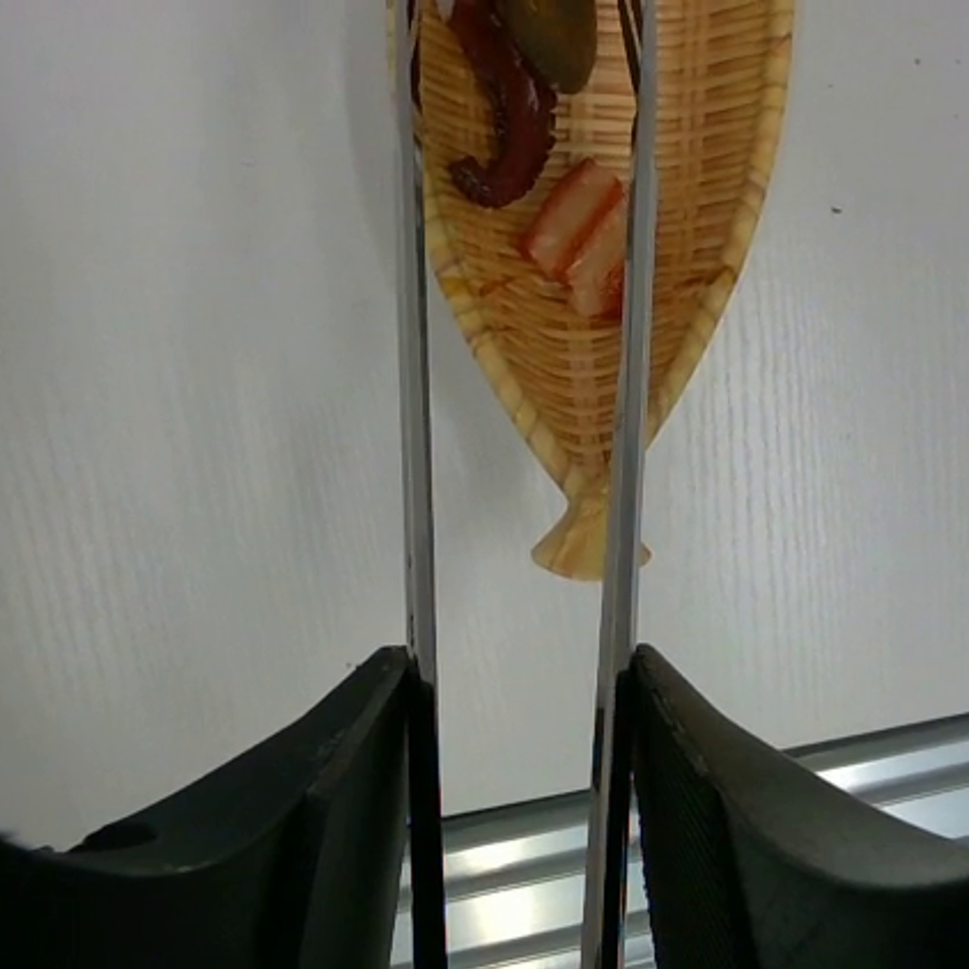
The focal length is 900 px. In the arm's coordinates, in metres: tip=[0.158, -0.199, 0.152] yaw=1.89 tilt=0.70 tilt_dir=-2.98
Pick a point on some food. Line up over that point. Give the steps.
Food: at (568, 47)
Going straight down, the gripper lands at: (461, 533)
Offset right in the image ≈ 0.028 m
Offset up in the image ≈ 0.136 m
Image right, in the arm's axes = (cos(yaw), sin(yaw)) = (cos(1.89), sin(1.89)) = (-0.314, 0.949)
Image up, in the arm's axes = (-sin(yaw), cos(yaw)) = (-0.949, -0.314)
Move = offset right × image right + offset up × image up = 0.028 × (-0.314, 0.949) + 0.136 × (-0.949, -0.314) = (-0.138, -0.016) m
Goal = tip + move = (0.158, -0.199) + (-0.138, -0.016) = (0.020, -0.215) m
Distance to move = √((-0.138)² + (-0.016)²) = 0.139 m
Already lined up (within 0.02 m)? 0.139 ≥ 0.02, so no
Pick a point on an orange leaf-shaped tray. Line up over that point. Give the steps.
Orange leaf-shaped tray: at (552, 361)
Going straight down, the gripper lands at: (461, 533)
Offset right in the image ≈ 0.025 m
Offset up in the image ≈ 0.054 m
Image right, in the arm's axes = (cos(yaw), sin(yaw)) = (cos(1.89), sin(1.89)) = (-0.314, 0.949)
Image up, in the arm's axes = (-sin(yaw), cos(yaw)) = (-0.949, -0.314)
Move = offset right × image right + offset up × image up = 0.025 × (-0.314, 0.949) + 0.054 × (-0.949, -0.314) = (-0.059, 0.007) m
Goal = tip + move = (0.158, -0.199) + (-0.059, 0.007) = (0.099, -0.192) m
Distance to move = √((-0.059)² + 0.007²) = 0.059 m
Already lined up (within 0.02 m)? 0.059 ≥ 0.02, so no
